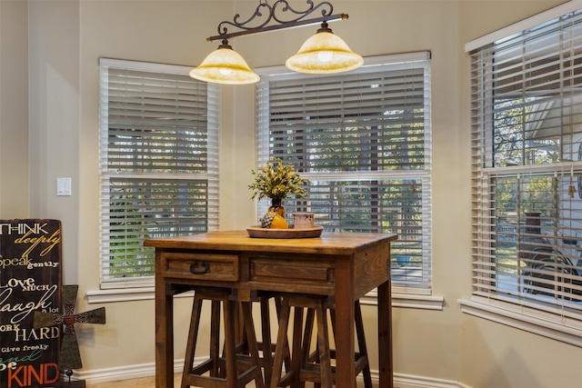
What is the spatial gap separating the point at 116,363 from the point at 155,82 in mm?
1805

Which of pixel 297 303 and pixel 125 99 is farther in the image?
pixel 125 99

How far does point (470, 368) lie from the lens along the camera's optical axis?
2525 mm

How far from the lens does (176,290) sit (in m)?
2.12

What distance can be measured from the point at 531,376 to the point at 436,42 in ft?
6.03

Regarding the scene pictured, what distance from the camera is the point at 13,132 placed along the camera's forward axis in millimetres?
2754

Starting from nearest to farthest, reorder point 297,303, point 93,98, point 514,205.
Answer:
point 297,303
point 514,205
point 93,98

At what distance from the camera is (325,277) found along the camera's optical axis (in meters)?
1.81

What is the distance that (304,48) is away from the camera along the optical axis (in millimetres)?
1855

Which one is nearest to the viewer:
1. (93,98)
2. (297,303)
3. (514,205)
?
(297,303)

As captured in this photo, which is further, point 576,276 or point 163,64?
point 163,64

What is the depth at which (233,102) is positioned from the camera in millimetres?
3098

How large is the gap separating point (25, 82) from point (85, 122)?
17.5 inches

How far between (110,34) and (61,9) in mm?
329

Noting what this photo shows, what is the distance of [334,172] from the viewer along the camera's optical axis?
2.89 metres

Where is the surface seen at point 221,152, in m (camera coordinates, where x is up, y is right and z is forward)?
(0.28, -0.47, 3.09)

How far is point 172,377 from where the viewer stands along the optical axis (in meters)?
2.10

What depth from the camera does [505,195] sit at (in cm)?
240

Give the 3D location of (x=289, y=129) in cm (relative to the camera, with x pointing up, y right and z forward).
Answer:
(42, -1, 300)

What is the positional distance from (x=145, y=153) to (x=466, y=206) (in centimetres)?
198

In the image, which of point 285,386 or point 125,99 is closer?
point 285,386

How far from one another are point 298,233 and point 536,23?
4.92ft

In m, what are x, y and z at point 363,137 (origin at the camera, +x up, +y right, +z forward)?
(0.35, 0.45, 2.83)
